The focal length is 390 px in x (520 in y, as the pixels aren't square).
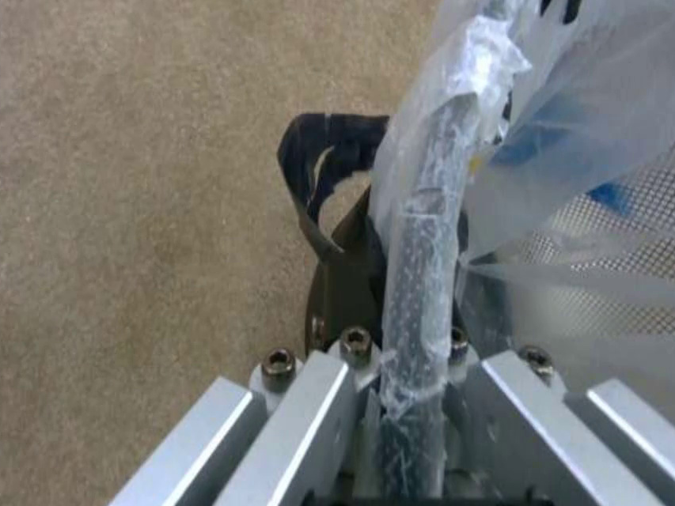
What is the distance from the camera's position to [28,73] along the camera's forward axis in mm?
362

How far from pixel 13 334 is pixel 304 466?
1.146ft

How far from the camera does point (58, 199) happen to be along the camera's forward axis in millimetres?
342

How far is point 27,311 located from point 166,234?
116mm

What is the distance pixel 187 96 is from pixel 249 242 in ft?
0.451

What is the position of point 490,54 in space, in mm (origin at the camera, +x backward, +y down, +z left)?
(-93, -36, -37)

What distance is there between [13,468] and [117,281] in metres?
0.125

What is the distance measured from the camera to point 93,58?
0.385 m

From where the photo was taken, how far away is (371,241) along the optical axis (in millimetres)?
129

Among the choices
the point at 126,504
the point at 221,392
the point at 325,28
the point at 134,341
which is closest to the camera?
the point at 126,504

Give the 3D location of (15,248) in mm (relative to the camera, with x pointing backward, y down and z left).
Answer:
(-323, -3, 271)

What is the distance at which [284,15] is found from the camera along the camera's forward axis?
0.472 m

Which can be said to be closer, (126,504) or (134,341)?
(126,504)

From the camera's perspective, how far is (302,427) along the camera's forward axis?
0.075 metres

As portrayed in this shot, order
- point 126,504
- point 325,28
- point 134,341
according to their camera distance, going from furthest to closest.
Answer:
1. point 325,28
2. point 134,341
3. point 126,504

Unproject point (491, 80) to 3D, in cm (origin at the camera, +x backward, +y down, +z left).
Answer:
(-9.2, -3.1, -3.7)

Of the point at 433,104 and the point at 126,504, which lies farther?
the point at 433,104

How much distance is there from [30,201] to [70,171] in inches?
1.42

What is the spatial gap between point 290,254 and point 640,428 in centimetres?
34.4

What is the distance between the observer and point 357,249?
130mm

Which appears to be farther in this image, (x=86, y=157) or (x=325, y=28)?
(x=325, y=28)

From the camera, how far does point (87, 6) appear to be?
15.61 inches

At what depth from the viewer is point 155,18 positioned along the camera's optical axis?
0.417 m
